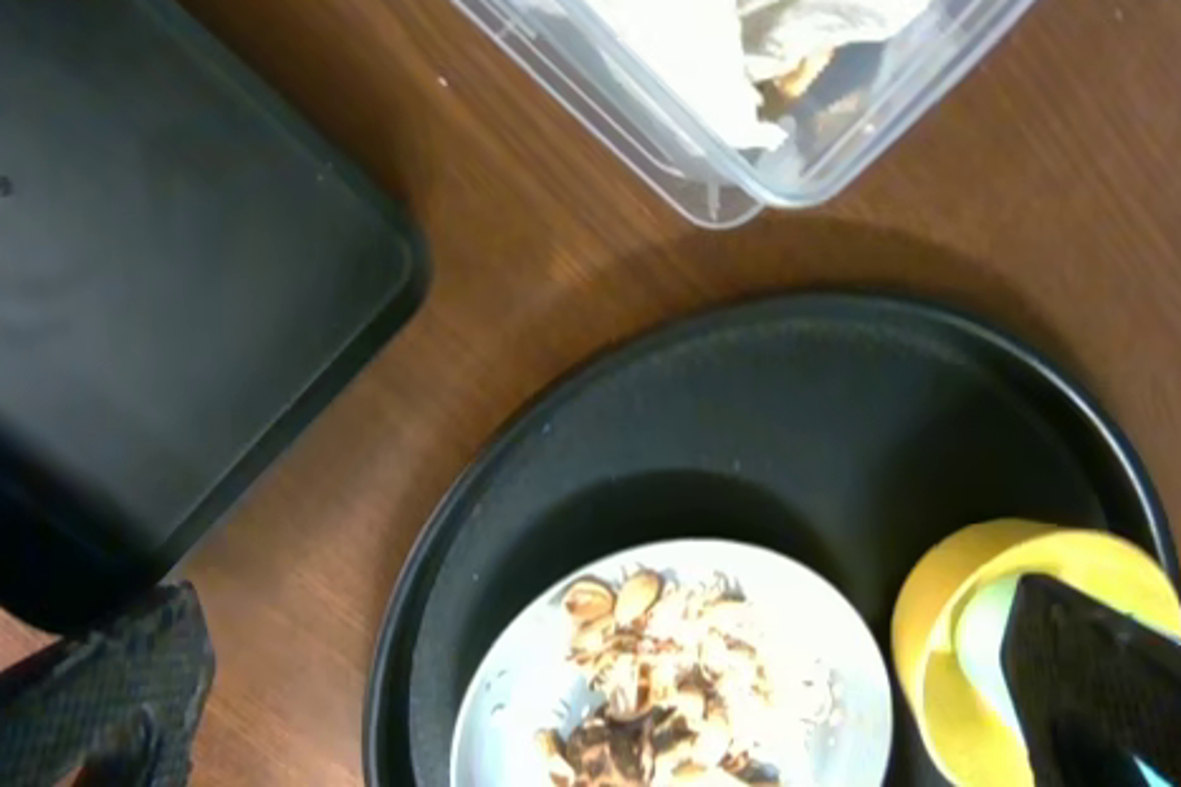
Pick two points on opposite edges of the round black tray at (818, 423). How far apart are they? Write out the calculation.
True size ≈ 30.4 cm
Edge pixels: (390, 601), (1094, 406)
Apparent size = √((1094 − 390)² + (601 − 406)²) = 731 px
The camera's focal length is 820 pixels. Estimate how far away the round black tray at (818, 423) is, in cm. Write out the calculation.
Distance from the camera = focal length × true size ÷ apparent size = 820 × 30.4 ÷ 731 = 34.1 cm
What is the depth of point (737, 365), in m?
0.34
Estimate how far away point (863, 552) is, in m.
0.36
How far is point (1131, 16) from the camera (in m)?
0.35
